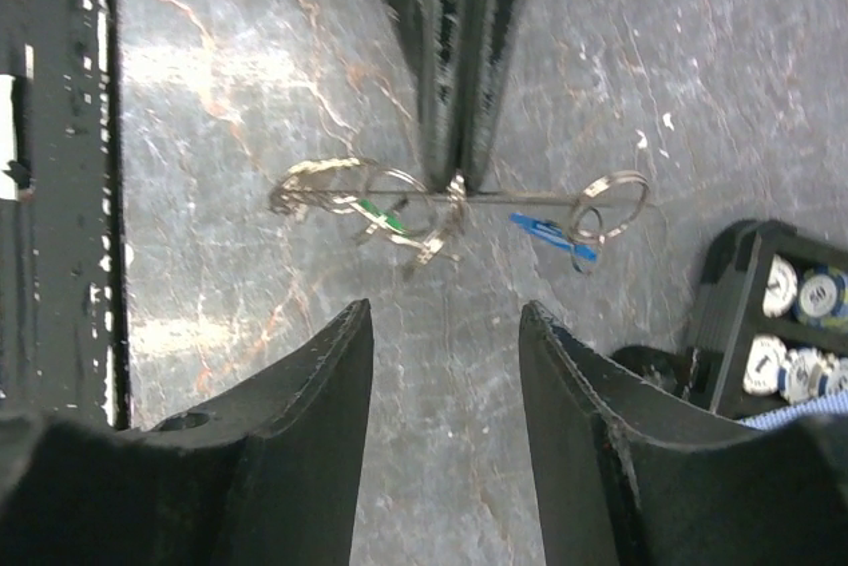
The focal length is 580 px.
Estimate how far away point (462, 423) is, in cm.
37.9
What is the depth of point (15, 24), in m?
0.32
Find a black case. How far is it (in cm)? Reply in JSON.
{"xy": [728, 319], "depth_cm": 35.7}
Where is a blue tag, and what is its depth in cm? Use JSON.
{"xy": [543, 230], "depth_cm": 38.6}
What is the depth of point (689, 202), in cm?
40.6
